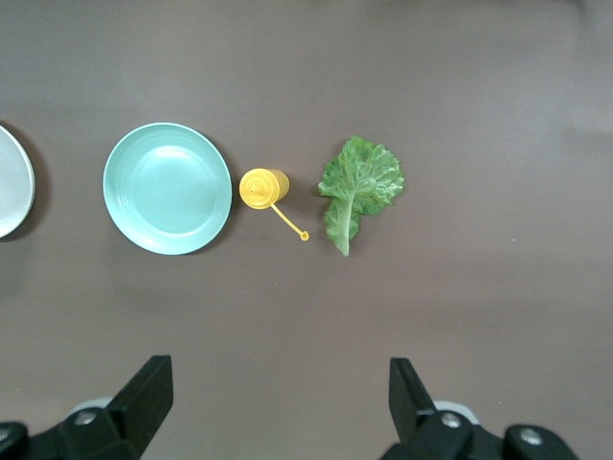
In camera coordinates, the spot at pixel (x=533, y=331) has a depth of 59.7 cm.
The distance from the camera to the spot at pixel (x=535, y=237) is 57.1 cm.
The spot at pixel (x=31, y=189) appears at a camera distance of 56.9 cm.
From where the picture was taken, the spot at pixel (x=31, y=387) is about 65.4 cm away.
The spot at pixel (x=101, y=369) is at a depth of 64.3 cm.
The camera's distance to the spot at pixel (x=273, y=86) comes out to 55.0 cm.
